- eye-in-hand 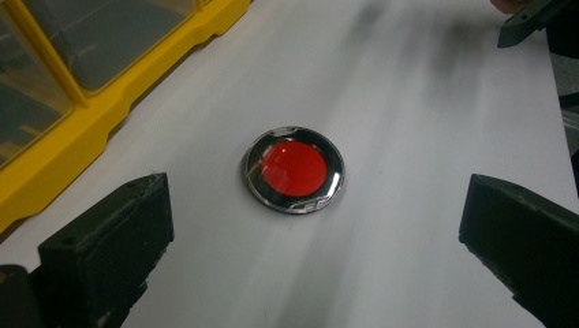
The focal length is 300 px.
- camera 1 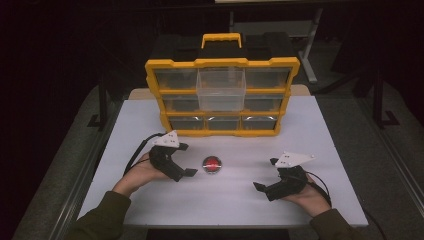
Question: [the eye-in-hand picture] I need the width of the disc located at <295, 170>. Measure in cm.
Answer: About 6.3 cm

